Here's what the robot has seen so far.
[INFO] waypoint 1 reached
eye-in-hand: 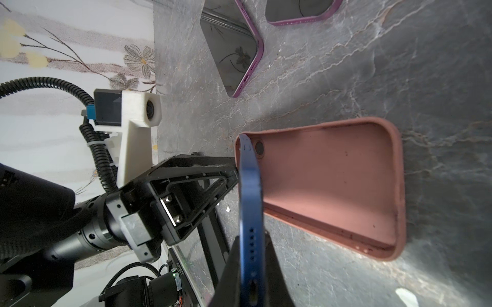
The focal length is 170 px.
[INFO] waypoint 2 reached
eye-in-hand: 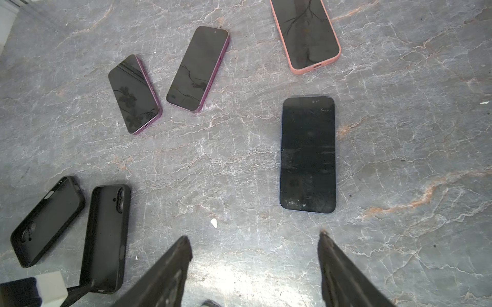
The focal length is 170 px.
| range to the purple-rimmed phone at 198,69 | 0.300 m. |
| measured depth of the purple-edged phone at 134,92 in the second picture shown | 0.322 m. |
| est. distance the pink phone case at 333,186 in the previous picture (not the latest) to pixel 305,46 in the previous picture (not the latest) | 0.101 m. |
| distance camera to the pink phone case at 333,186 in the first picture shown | 0.119 m. |
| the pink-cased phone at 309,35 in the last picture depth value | 0.264 m. |
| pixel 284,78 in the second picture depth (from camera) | 0.270 m. |
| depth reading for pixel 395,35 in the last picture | 0.245 m. |
